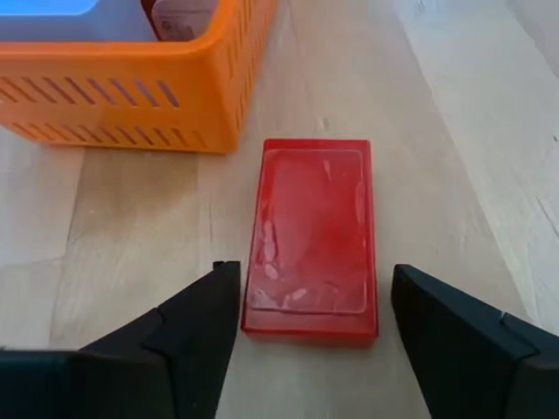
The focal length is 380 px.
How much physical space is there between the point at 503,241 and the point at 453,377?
5.8 cm

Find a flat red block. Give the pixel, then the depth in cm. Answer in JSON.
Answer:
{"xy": [310, 239], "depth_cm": 10.5}

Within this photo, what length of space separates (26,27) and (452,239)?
14.2 cm

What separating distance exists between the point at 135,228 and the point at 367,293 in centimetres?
8.3

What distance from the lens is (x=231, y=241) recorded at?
125 millimetres

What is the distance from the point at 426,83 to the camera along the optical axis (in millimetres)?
149

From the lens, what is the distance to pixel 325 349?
0.10 m

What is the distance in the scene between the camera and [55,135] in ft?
0.47

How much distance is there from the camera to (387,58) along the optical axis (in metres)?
0.16

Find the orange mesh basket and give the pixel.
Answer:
[103,87]

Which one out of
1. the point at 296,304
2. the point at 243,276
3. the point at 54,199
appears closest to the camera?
the point at 296,304

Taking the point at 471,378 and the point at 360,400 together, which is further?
the point at 360,400

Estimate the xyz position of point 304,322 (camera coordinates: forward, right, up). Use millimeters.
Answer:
(94, 6, -28)

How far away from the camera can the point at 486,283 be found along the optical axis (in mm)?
109

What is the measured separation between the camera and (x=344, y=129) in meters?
0.14

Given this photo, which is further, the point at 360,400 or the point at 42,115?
the point at 42,115

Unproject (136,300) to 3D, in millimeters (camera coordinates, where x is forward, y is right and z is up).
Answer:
(119, -45, -29)

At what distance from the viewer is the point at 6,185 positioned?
14.9 cm

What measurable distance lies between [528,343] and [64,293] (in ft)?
0.42
